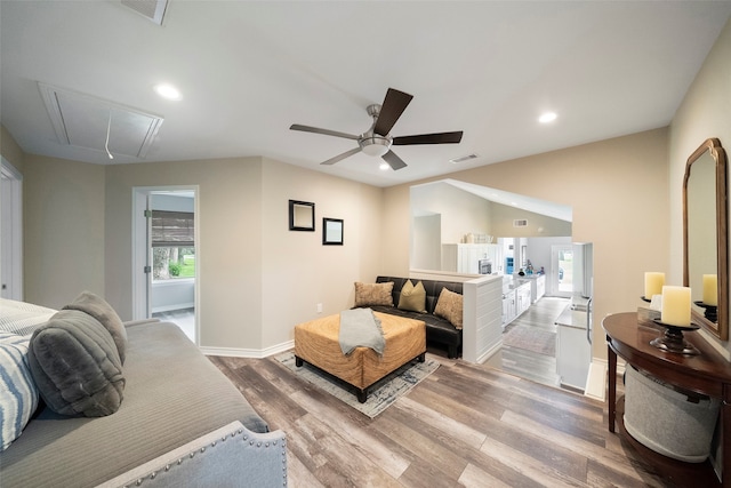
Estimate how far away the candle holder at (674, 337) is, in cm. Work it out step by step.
Endpoints: (650, 344), (696, 349)
Actual size ~ 24.8 cm
Size in pixels = sqrt((696 - 650)**2 + (349 - 344)**2) = 46 px
Focal length ~ 260 px
Depth = focal length * actual size / size in pixels = 260 * 24.8 / 46 = 140.2 cm
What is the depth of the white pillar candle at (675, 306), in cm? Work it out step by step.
Endpoints: (675, 285), (675, 326)
Actual size ~ 20.9 cm
Size in pixels = 326 - 285 = 41 px
Depth = focal length * actual size / size in pixels = 260 * 20.9 / 41 = 132.5 cm
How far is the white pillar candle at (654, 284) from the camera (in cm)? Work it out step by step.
Endpoints: (649, 271), (649, 300)
Actual size ~ 21.5 cm
Size in pixels = 300 - 271 = 29 px
Depth = focal length * actual size / size in pixels = 260 * 21.5 / 29 = 192.8 cm
